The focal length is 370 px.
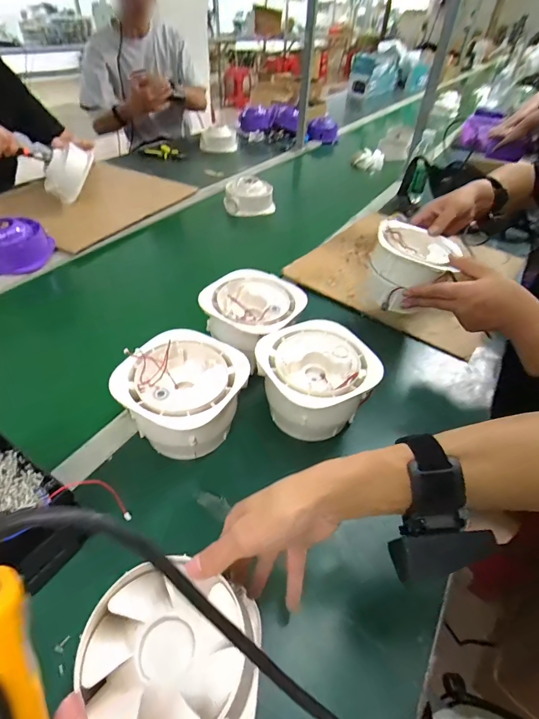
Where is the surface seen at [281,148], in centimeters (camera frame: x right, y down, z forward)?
(5.6, -97.1, 172.1)

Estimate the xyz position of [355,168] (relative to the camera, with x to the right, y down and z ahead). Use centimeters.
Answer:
(35.6, -79.3, 154.7)

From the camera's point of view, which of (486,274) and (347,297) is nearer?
(486,274)

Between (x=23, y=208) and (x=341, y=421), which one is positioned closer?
(x=341, y=421)

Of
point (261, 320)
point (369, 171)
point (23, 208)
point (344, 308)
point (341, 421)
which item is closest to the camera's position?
point (341, 421)

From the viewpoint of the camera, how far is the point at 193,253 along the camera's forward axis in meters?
1.03

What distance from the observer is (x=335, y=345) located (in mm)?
489

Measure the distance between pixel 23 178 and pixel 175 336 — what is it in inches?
46.25

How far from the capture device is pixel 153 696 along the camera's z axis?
0.25 meters

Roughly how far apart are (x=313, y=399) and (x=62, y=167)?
88.0 centimetres

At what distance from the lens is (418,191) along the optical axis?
1204 mm

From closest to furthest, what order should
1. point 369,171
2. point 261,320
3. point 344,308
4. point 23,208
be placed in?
point 261,320 < point 344,308 < point 23,208 < point 369,171

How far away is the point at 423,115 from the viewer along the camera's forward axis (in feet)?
4.37

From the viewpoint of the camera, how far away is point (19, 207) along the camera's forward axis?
934 mm

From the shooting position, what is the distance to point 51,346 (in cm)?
100.2

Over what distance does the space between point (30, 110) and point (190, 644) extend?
147.3 cm

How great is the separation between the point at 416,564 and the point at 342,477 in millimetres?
76

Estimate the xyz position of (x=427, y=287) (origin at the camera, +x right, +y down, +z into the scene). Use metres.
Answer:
(0.233, -0.107, 0.550)

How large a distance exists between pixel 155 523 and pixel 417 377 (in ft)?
1.48

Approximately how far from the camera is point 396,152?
60.84 inches

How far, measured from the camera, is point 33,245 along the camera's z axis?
745mm

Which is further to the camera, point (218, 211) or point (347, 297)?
point (218, 211)

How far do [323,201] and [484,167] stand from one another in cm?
72.8
